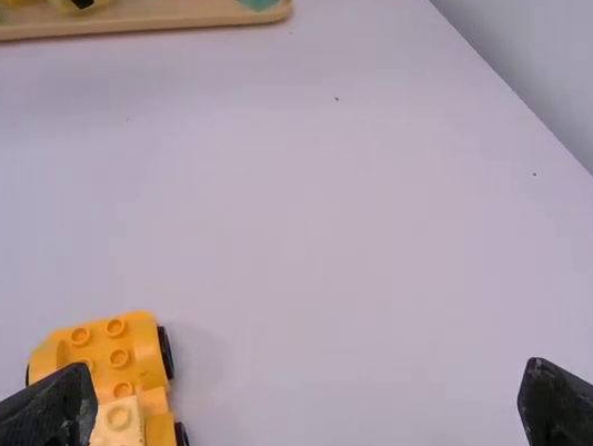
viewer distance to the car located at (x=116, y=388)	19.6 centimeters.
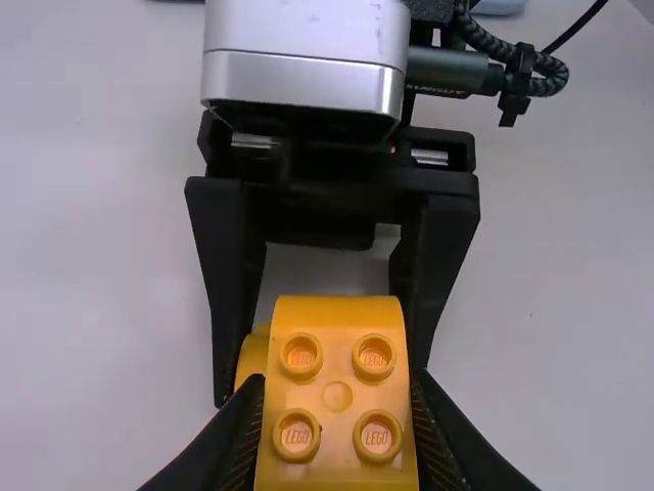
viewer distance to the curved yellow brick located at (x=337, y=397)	8.6 centimeters.
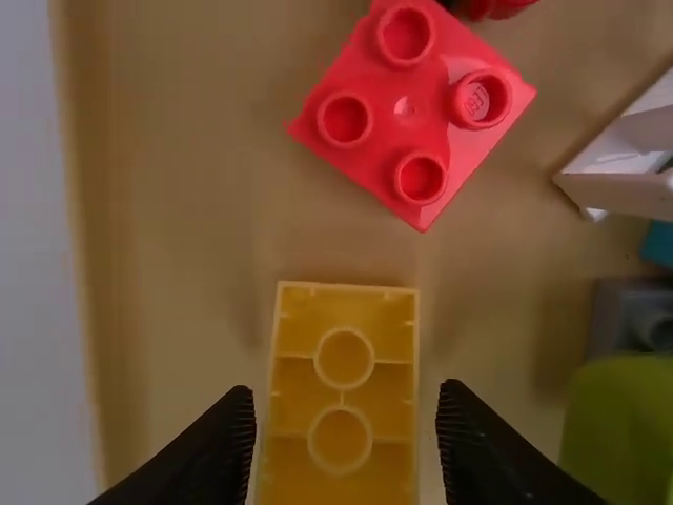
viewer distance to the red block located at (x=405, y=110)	7.4 centimeters.
